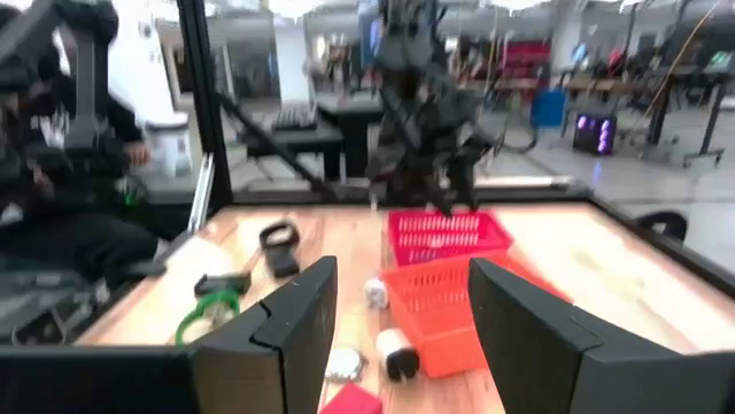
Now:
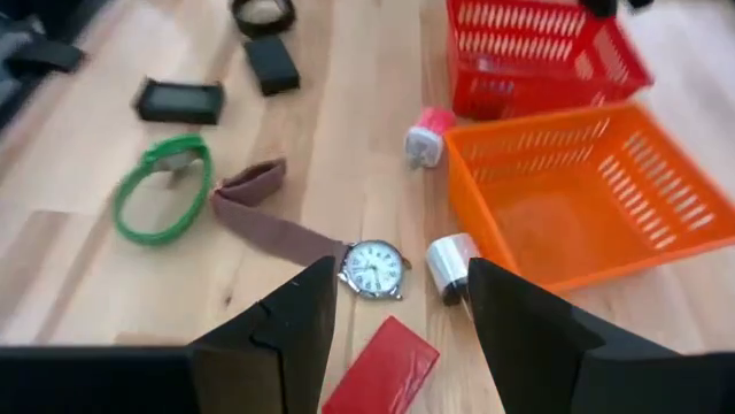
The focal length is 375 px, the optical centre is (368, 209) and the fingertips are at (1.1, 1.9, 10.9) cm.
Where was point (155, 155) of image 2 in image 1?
[204, 306]
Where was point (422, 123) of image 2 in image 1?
[373, 279]
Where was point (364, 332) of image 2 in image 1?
[332, 396]
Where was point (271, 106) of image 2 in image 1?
[280, 282]
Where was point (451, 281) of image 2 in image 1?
[391, 353]
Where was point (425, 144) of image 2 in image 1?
[376, 291]
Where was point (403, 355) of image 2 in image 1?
[357, 402]
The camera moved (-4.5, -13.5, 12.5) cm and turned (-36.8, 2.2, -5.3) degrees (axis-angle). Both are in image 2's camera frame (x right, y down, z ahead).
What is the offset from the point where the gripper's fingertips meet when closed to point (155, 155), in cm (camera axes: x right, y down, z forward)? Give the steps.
Same point in image 1: (204, 306)
Lens distortion: small
Without the rotation = (204, 306) rotated by (36.8, -2.2, 5.3) degrees = (179, 37)
Parallax in y = 37 - 155 = -118 px
Pixels from centre = 37 - 209 = -172 px
Depth = (focal length × move down - pixels from centre × move ahead) / parallax = (375 × (-13.5) - (-172) × 12.5) / (-118) = (-5062.5 - (-2150)) / (-118) = -2912.5 / (-118) = 24.7 cm
Right of the camera = (x - centre x) × depth / focal length = (155 - 368) × 24.7 / 375 = -14.0 cm
Down from the camera = (y - centre y) × depth / focal length = (155 - 209) × 24.7 / 375 = -3.6 cm
From the fingertips = (right, down, depth) - fingertips = (-14.0, -3.6, 24.7) - (1.1, 1.9, 10.9) = (-15.1, -5.5, 13.8) cm
Between the fingers? no
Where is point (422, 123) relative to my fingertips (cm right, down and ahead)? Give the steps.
Same point in image 1: (373, 279)
Lens distortion: small
Without the rotation = (373, 279) rotated by (36.8, -2.2, 5.3) degrees = (363, 24)
Parallax in y = 24 - 123 = -99 px
Pixels from centre = 24 - 209 = -185 px
Depth = (focal length × move down - pixels from centre × move ahead) / parallax = (375 × (-13.5) - (-185) × 12.5) / (-99) = (-5062.5 - (-2312.5)) / (-99) = -2750 / (-99) = 27.8 cm
Right of the camera = (x - centre x) × depth / focal length = (422 - 368) × 27.8 / 375 = 4.0 cm
Down from the camera = (y - centre y) × depth / focal length = (123 - 209) × 27.8 / 375 = -6.4 cm
From the fingertips = (right, down, depth) - fingertips = (4.0, -6.4, 27.8) - (1.1, 1.9, 10.9) = (2.9, -8.3, 16.9) cm
Between the fingers? no
